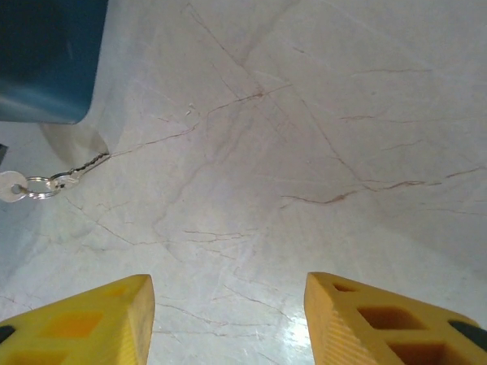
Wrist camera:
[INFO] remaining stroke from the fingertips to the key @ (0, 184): 8.7 centimeters
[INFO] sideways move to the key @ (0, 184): left: 12.6 centimeters
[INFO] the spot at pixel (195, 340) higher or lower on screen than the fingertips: lower
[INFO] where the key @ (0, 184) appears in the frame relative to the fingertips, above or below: above
